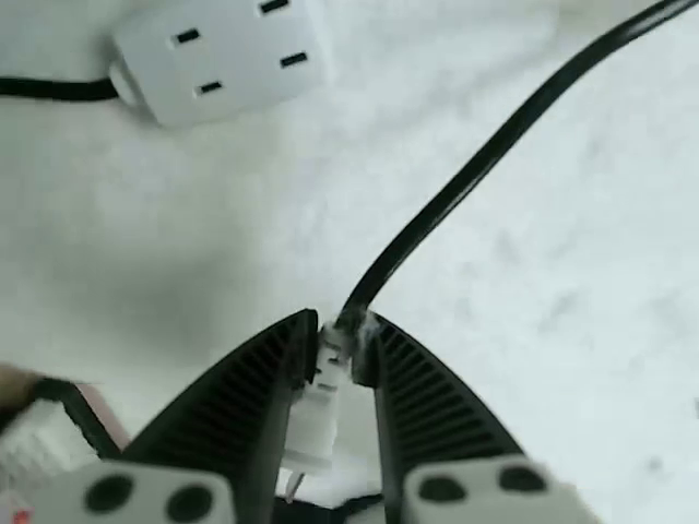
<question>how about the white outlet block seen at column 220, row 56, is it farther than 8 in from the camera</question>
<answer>no</answer>
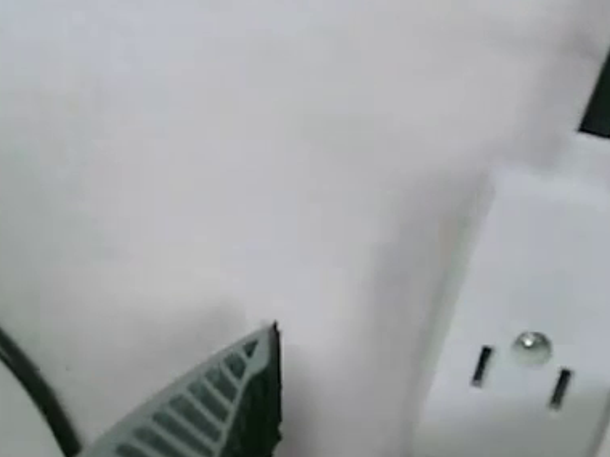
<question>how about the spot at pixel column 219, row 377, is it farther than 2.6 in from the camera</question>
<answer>yes</answer>
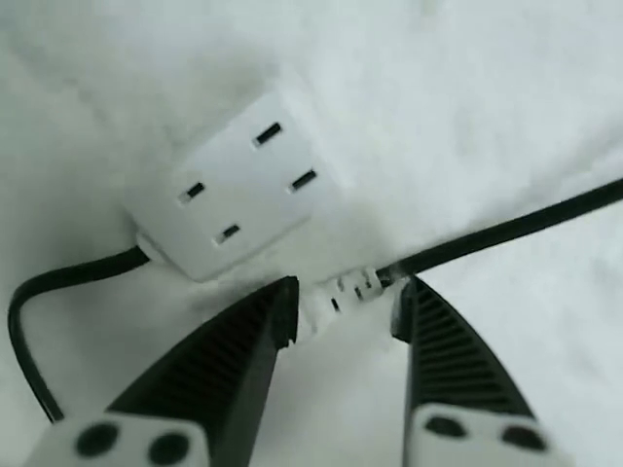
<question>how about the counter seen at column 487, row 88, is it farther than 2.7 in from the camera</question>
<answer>yes</answer>
